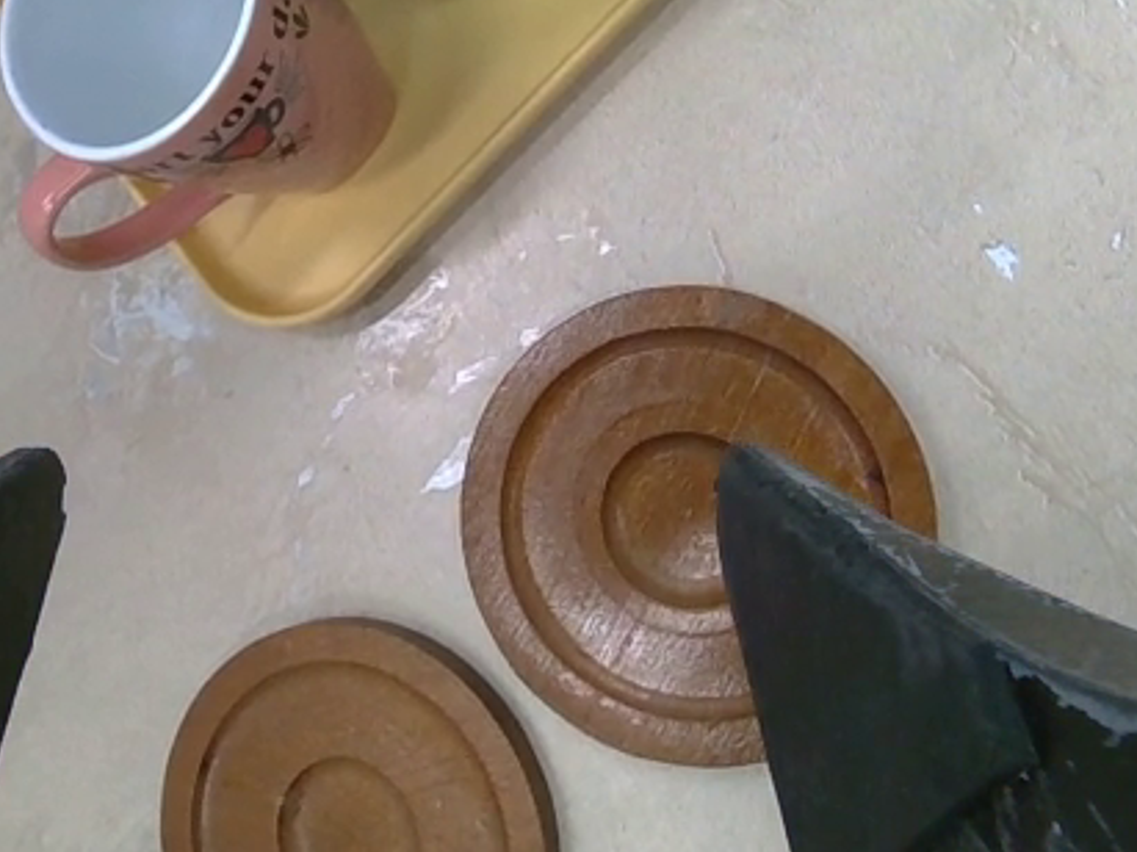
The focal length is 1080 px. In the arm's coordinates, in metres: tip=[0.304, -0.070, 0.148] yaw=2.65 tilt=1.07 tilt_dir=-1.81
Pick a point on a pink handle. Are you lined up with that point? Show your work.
Pink handle: pixel (170, 214)
Going straight down, the gripper lands at: (614, 480)
Error right in the image ~ -0.110 m
Error up in the image ~ 0.069 m
Image right, in the arm's axes = (cos(yaw), sin(yaw)) = (cos(2.65), sin(2.65)) = (-0.882, 0.472)
Image up, in the arm's axes = (-sin(yaw), cos(yaw)) = (-0.472, -0.882)
Move = error right * image right + error up * image up = -0.110 * (-0.882, 0.472) + 0.069 * (-0.472, -0.882) = (0.064, -0.113) m
Target = tip + move = (0.304, -0.070) + (0.064, -0.113) = (0.368, -0.183) m
Length of the move = sqrt(0.064**2 + (-0.113)**2) = 0.130 m
Lined up (within 0.02 m)? 0.130 >= 0.02, so no
